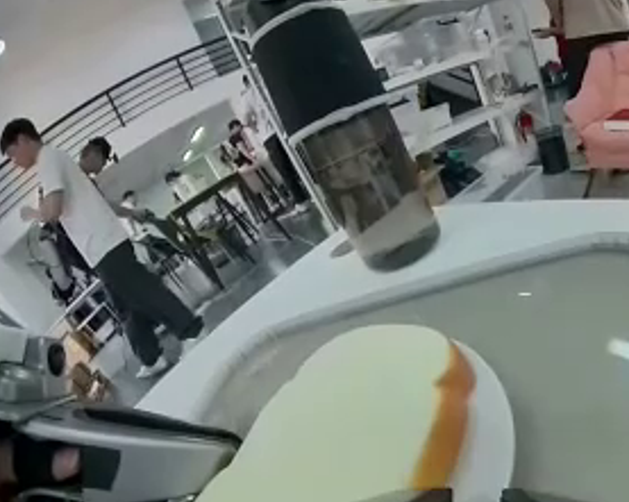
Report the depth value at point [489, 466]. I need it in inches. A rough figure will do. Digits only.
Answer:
3
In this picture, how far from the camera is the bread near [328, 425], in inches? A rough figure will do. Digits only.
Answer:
5
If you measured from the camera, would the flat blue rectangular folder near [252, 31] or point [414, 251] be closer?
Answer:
Not in this picture
